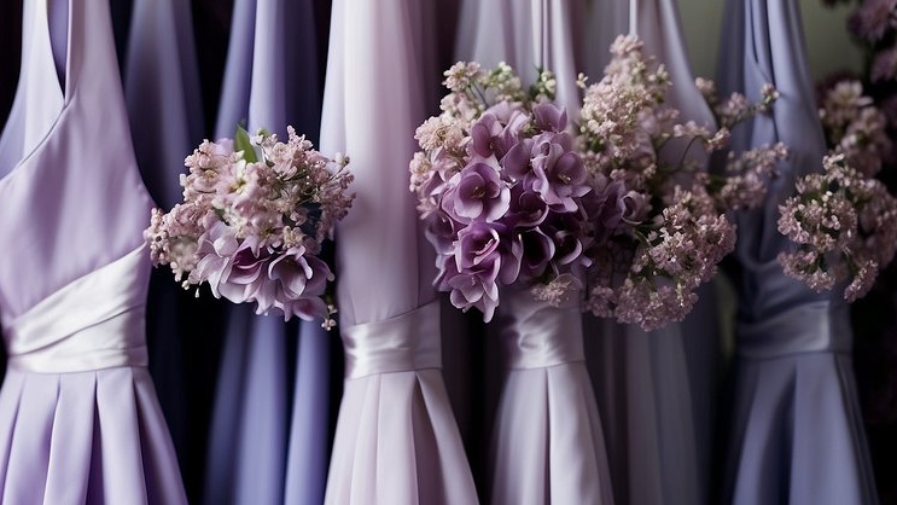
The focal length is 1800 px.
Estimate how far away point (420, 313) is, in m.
1.586
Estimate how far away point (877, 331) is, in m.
1.906
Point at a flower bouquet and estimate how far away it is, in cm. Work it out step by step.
Pixel: (256, 224)
Edge pixels: (146, 238), (350, 207)
Size in the image = √((350 − 146)² + (238 − 207)²) = 206 px
True size ≈ 17.3 cm
Distance from the camera = focal length × true size ÷ size in the image = 1800 × 17.3 ÷ 206 = 151.2 cm
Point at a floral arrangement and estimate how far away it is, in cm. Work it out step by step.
Pixel: (663, 186)
Edge pixels: (657, 328), (663, 67)
Size in the image = √((663 − 657)² + (328 − 67)²) = 261 px
True size ≈ 22.6 cm
Distance from the camera = focal length × true size ÷ size in the image = 1800 × 22.6 ÷ 261 = 155.9 cm
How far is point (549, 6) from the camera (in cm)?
163.9
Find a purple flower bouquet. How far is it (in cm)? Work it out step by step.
Pixel: (504, 191)
Edge pixels: (477, 65), (536, 296)
Size in the image = √((536 − 477)² + (296 − 65)²) = 238 px
True size ≈ 20.1 cm
Distance from the camera = focal length × true size ÷ size in the image = 1800 × 20.1 ÷ 238 = 152.0 cm
